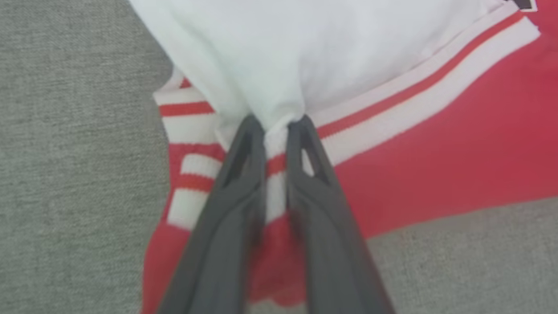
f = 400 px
Looking at this photo, what's the depth of the surface at (29, 197)? A rough figure will do.
150 millimeters
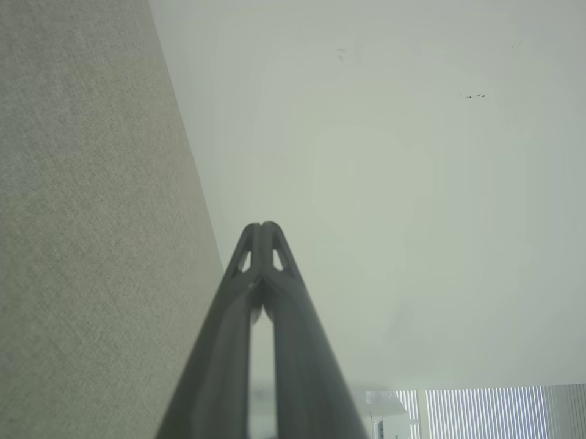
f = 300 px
Looking at this photo, what's the depth of the surface at (48, 22)? A rough figure will do.
164 millimeters
